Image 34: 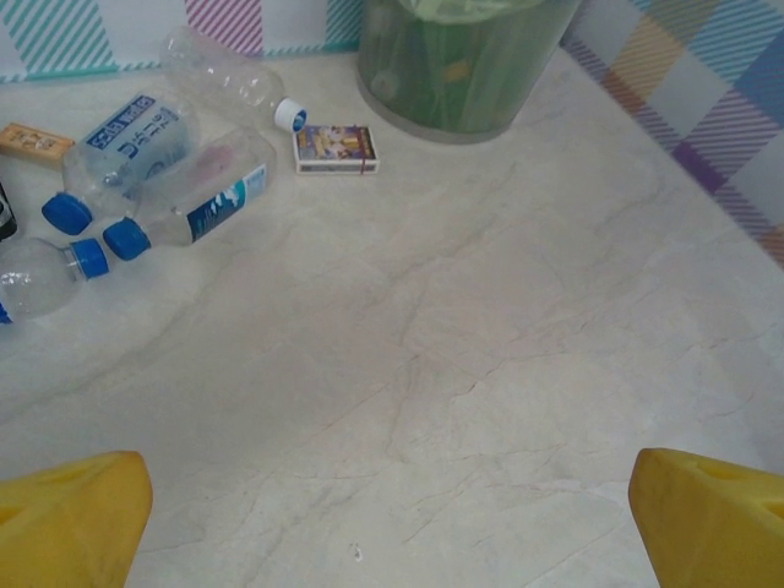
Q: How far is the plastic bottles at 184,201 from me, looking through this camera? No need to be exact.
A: around 39 centimeters
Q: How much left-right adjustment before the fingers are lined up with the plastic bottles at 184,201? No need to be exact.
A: 16 centimeters to the left
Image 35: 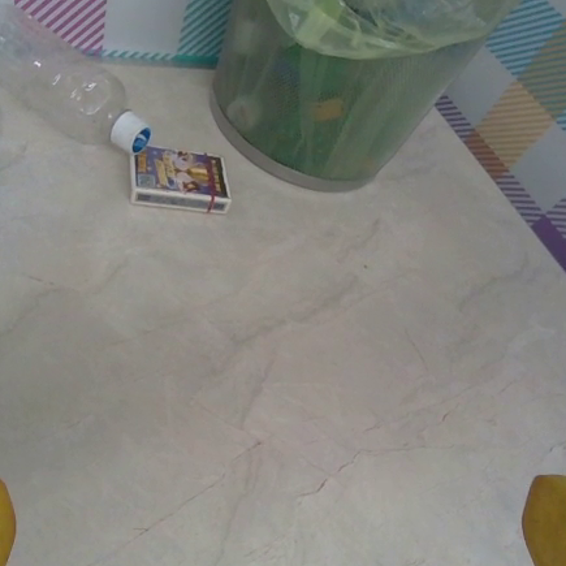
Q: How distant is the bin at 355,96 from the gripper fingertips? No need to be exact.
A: around 42 centimeters
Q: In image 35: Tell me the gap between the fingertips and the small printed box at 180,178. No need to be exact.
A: around 40 centimeters
